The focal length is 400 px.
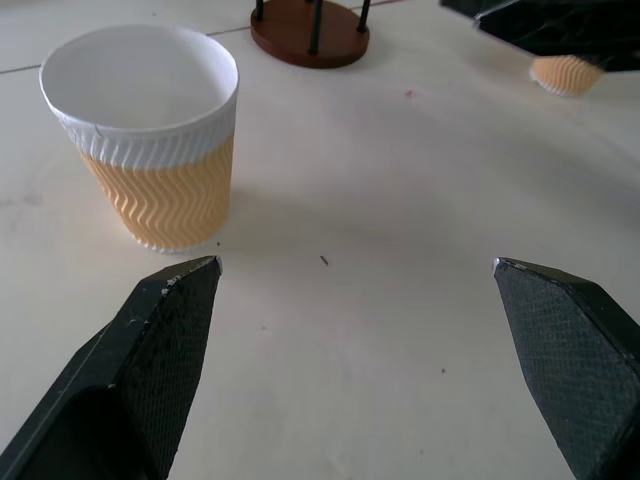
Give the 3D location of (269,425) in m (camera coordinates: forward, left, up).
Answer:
(0.163, 0.021, -0.077)

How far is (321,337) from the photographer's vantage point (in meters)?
0.189

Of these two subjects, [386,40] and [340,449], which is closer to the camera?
[340,449]

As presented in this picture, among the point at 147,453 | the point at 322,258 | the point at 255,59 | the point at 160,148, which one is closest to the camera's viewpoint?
the point at 147,453

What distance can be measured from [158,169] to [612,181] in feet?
1.000

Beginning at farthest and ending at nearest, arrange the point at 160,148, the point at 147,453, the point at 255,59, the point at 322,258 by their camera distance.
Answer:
the point at 255,59 > the point at 322,258 > the point at 160,148 > the point at 147,453

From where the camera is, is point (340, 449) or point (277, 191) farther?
point (277, 191)

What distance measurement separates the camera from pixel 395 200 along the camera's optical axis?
24.3 centimetres

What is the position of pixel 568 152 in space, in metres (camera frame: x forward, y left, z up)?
(0.296, -0.188, 0.067)

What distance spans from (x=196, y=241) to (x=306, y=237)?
0.059 m

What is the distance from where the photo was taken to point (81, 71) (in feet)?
0.522

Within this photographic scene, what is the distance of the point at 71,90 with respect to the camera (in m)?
0.156

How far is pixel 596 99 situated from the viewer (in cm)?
34.7

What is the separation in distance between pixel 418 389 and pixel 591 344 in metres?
0.125

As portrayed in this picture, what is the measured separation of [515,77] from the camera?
348 mm

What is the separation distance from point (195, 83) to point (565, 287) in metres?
0.166

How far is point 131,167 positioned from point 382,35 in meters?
0.295

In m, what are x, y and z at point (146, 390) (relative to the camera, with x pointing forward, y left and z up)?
(0.063, 0.028, -0.024)

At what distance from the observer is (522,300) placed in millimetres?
89

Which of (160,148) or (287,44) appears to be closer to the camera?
(160,148)

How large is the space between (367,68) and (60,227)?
251mm

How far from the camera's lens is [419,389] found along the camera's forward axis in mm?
180

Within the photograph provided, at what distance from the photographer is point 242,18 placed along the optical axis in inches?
13.52
